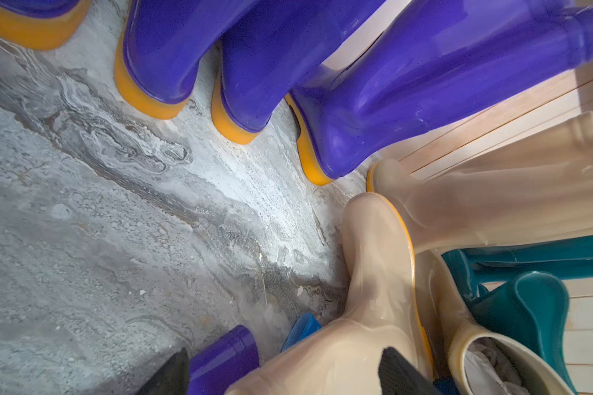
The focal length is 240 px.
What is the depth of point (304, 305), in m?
0.270
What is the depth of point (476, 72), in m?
0.213
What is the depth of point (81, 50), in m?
0.194
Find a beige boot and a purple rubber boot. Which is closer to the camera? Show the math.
Beige boot: at (552, 187), depth: about 24.8 cm
Purple rubber boot: at (458, 55), depth: about 22.3 cm
Compare the depths: 22.3 < 24.8
Answer: purple rubber boot
